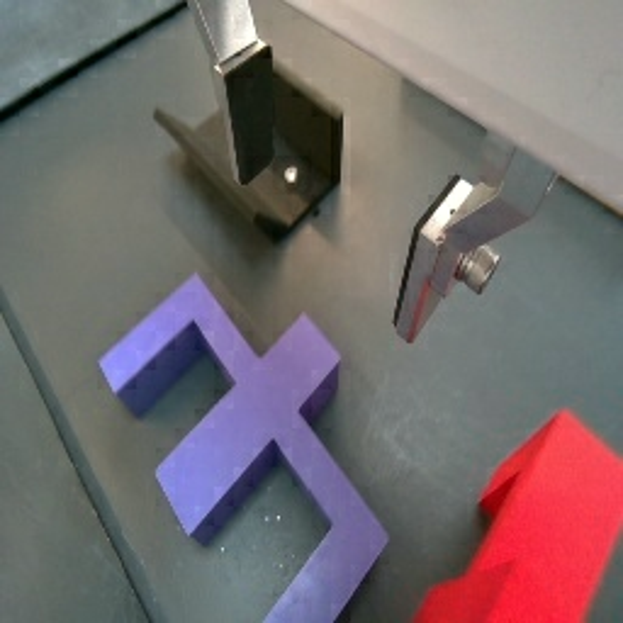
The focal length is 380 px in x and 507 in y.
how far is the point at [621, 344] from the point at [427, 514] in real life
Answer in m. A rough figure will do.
Approximately 0.16 m.

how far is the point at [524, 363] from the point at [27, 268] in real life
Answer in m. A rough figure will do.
Approximately 0.35 m.

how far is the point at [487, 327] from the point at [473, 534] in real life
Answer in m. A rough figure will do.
Approximately 0.10 m.

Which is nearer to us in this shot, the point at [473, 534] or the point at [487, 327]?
The point at [473, 534], by the look of it.

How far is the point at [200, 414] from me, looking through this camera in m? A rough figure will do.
Depth: 0.23 m.

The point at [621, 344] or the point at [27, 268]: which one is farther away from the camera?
The farther one is the point at [27, 268].

